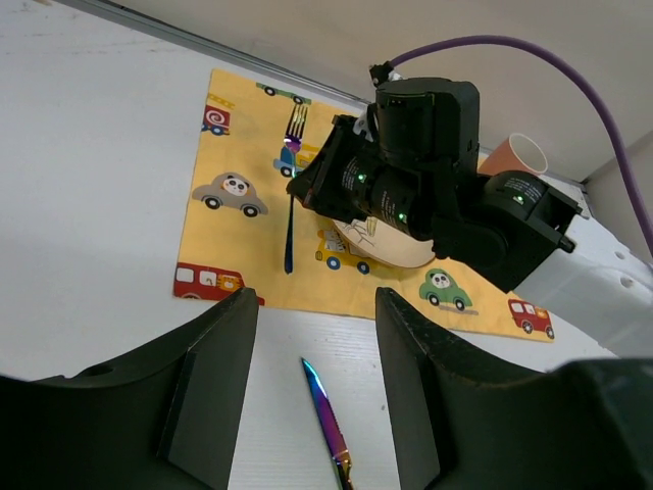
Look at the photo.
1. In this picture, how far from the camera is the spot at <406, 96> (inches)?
10.6
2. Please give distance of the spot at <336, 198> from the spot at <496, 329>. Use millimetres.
336
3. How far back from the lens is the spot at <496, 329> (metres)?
0.571
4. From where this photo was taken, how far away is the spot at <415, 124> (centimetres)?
27.6
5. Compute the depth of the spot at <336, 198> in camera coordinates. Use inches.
15.5
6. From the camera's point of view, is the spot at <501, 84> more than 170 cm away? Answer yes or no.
No
